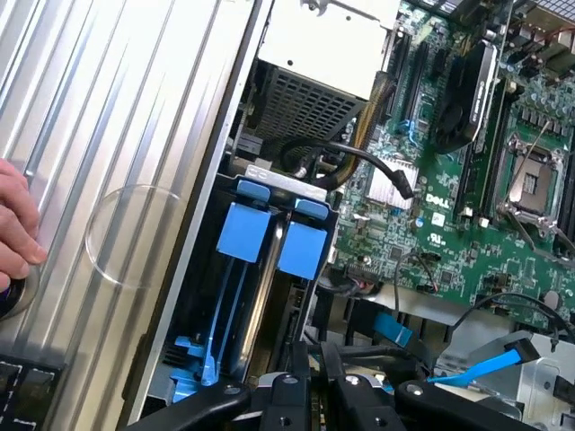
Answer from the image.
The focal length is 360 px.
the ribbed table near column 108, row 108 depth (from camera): 32.4 cm
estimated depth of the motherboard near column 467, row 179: 35.3 cm
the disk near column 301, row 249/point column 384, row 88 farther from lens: point column 384, row 88
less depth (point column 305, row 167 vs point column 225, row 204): point column 225, row 204
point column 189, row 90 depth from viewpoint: 33.9 cm
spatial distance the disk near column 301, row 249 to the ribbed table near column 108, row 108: 25.3 cm
